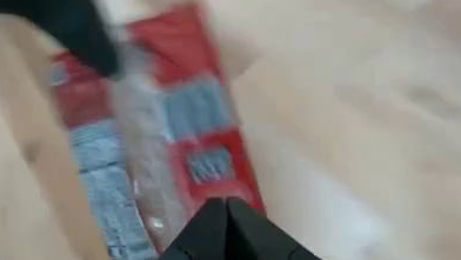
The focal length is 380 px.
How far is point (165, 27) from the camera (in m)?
0.195
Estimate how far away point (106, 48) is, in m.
0.191
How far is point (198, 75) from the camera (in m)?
0.191
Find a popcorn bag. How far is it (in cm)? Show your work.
Position in the image: (152, 124)
Endpoints: (80, 170), (235, 115)
Span in the image = sqrt((235 - 80)^2 + (170 - 115)^2) = 164 px
True span ≈ 8.5 cm
Distance from the camera = focal length * true span / span in the image = 380 * 8.5 / 164 = 19.7 cm
